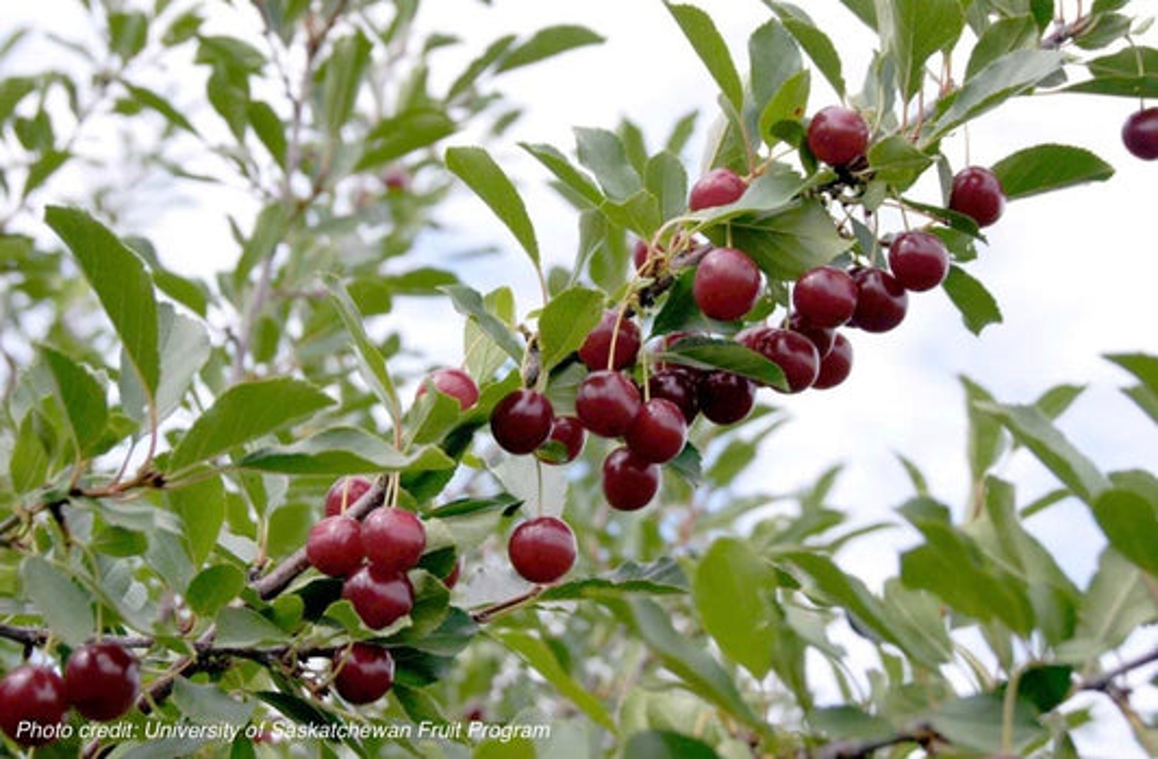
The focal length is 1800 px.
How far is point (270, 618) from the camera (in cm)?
48.8
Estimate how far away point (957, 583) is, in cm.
39.9
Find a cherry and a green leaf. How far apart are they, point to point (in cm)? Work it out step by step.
Cherry: at (103, 681), depth ≈ 45.0 cm
Green leaf: at (116, 285), depth ≈ 44.5 cm
Gap across the image ≈ 9.9 cm
Depth gap = 45.0 - 44.5 = 0.5 cm
Total distance = √(gap across the image² + depth gap²) = √(9.9² + 0.5²) = 9.9 cm
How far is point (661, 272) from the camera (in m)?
0.508
